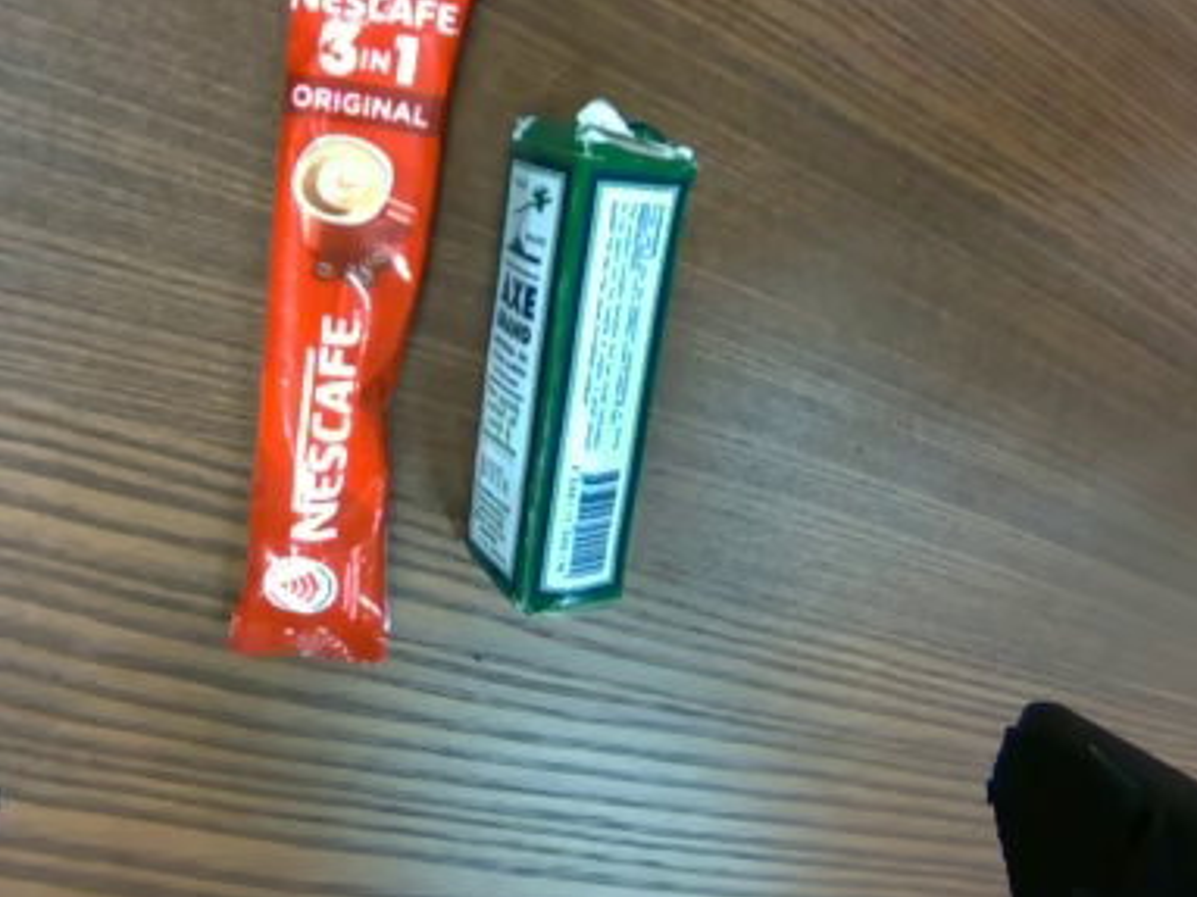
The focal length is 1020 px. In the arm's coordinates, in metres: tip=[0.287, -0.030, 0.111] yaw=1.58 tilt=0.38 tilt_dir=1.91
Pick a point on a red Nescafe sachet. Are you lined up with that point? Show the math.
Red Nescafe sachet: at (339, 276)
Where the gripper would land: (286, 388)
Gap right in the picture: about 0.011 m
Gap up in the picture: about 0.022 m
Picture right, in the arm's axes = (cos(yaw), sin(yaw)) = (cos(1.58), sin(1.58)) = (-0.009, 1.000)
Picture up, in the arm's axes = (-sin(yaw), cos(yaw)) = (-1.000, -0.009)
Move = gap right * picture right + gap up * picture up = 0.011 * (-0.009, 1.000) + 0.022 * (-1.000, -0.009) = (-0.022, 0.011) m
New position = tip + move = (0.287, -0.030) + (-0.022, 0.011) = (0.265, -0.019) m
Distance to move = sqrt((-0.022)^2 + 0.011^2) = 0.025 m
Lined up (within 0.02 m)? 0.025 >= 0.02, so no
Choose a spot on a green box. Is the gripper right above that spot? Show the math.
Green box: at (570, 373)
Where the gripper would land: (286, 388)
Gap right in the picture: about 0.050 m
Gap up in the picture: about 0.006 m
Picture right, in the arm's axes = (cos(yaw), sin(yaw)) = (cos(1.58), sin(1.58)) = (-0.009, 1.000)
Picture up, in the arm's axes = (-sin(yaw), cos(yaw)) = (-1.000, -0.009)
Move = gap right * picture right + gap up * picture up = 0.050 * (-0.009, 1.000) + 0.006 * (-1.000, -0.009) = (-0.006, 0.050) m
New position = tip + move = (0.287, -0.030) + (-0.006, 0.050) = (0.281, 0.020) m
Distance to move = sqrt((-0.006)^2 + 0.050^2) = 0.050 m
Lined up (within 0.02 m)? 0.050 >= 0.02, so no
